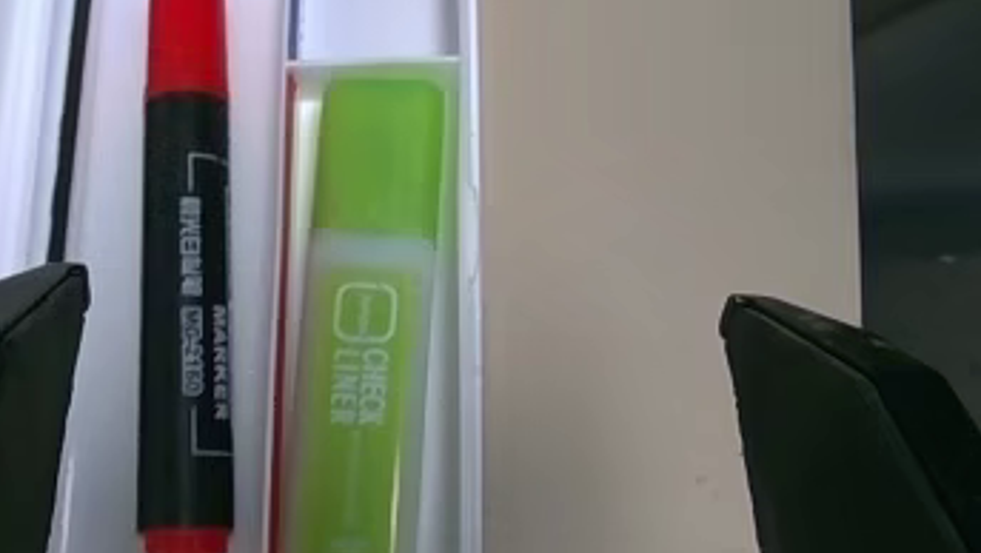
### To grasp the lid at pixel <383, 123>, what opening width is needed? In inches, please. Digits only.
1.0

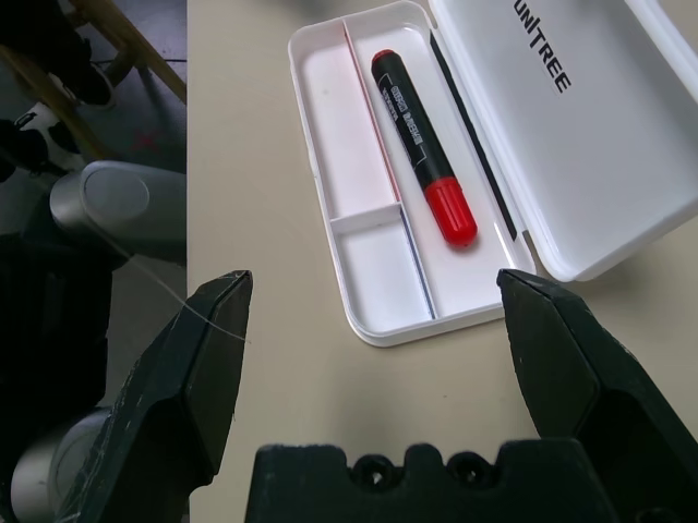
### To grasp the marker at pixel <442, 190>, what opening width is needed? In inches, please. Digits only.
0.6

